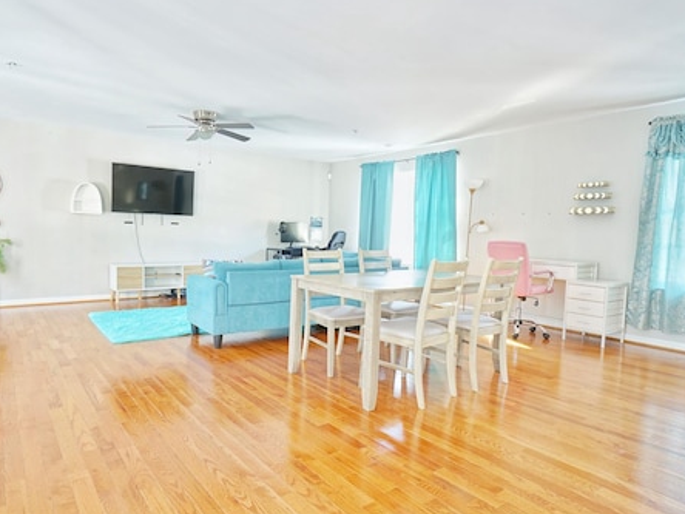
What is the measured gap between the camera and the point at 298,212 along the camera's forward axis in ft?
28.6

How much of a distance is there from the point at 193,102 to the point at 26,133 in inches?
112

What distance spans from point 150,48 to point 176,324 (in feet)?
9.45

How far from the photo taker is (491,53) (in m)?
3.34

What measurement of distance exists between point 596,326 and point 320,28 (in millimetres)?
3952

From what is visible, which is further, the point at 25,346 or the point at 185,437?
the point at 25,346

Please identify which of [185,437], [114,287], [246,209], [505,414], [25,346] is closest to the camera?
[185,437]

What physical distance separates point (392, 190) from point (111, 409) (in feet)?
19.5

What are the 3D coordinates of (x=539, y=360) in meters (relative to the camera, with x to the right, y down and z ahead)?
(1.78, 0.95, 4.14)

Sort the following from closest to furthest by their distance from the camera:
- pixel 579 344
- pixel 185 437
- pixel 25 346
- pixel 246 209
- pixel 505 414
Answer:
pixel 185 437 < pixel 505 414 < pixel 25 346 < pixel 579 344 < pixel 246 209

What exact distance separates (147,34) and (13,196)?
13.5 feet

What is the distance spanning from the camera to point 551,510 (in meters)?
1.87

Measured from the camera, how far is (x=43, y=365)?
3.29 metres

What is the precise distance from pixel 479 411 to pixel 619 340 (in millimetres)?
2989

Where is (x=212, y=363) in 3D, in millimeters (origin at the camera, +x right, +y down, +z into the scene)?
(-1098, 890, 3557)

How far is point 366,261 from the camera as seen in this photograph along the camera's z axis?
4894 millimetres

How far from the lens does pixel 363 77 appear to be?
3917 mm

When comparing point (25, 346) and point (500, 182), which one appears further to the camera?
point (500, 182)

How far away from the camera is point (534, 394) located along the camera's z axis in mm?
3232

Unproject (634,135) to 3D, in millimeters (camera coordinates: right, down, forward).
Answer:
(3099, -1302, 4941)

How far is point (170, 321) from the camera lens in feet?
16.2

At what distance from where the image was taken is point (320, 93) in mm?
4365

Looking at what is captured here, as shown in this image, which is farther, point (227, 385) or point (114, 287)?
point (114, 287)
